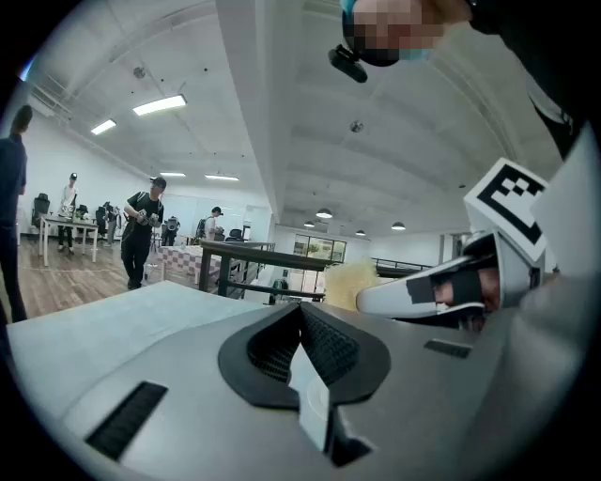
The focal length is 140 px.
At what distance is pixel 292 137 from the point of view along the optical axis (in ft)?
10.117

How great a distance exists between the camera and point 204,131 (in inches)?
114.08

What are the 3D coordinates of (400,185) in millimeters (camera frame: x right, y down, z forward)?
(3457, -1718, 4016)

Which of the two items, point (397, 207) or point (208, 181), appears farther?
point (397, 207)

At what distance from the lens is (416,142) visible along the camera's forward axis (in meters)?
2.245

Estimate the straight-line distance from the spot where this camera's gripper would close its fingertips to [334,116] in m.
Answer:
3.352

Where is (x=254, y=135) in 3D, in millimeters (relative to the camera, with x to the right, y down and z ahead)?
(-479, -1105, 1326)

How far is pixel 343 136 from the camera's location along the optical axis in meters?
2.773

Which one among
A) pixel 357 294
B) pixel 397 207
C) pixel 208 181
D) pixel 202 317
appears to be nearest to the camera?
pixel 357 294

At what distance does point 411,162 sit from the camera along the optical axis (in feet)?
9.594

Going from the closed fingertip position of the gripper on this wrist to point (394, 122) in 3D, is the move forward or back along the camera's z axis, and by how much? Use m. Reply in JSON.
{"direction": "forward", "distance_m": 1.885}

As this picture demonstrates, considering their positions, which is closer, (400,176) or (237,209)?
(400,176)

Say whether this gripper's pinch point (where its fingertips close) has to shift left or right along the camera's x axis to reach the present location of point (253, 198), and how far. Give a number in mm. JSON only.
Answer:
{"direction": "left", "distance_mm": 1705}

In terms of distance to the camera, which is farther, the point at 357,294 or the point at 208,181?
the point at 208,181

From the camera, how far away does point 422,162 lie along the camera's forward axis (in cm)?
277.3

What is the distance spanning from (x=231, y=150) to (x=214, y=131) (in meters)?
0.885

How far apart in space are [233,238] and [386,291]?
9.847 feet

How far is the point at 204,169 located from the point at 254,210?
106.31 inches

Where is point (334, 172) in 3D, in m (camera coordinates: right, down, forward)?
(1.178, -2.046, 4.218)

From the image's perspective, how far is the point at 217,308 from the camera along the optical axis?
52.8 centimetres

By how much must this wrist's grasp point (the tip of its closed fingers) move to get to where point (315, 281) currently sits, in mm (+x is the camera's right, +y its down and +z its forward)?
(945, 2308, 7097)

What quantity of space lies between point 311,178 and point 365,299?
5.110 m

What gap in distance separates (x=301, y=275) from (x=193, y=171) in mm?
6912

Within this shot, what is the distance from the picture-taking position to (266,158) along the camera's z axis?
5.825 feet

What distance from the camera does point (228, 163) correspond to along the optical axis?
4.383 m

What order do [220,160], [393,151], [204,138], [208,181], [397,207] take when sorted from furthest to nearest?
[397,207]
[208,181]
[220,160]
[204,138]
[393,151]

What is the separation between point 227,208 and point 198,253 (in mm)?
3791
